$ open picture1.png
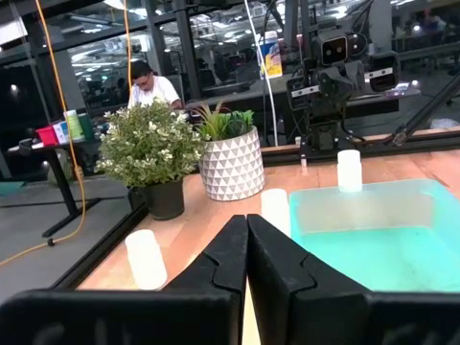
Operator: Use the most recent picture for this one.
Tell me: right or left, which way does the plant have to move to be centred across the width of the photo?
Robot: Right.
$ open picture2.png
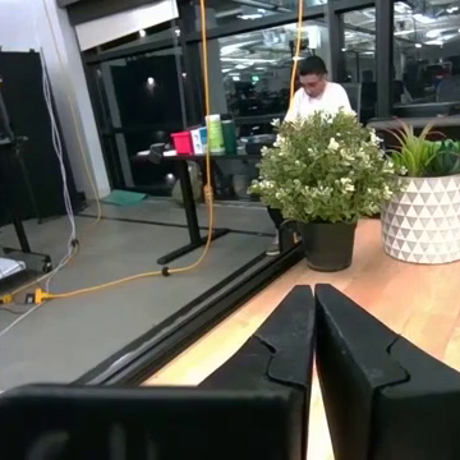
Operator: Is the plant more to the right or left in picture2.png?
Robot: Right.
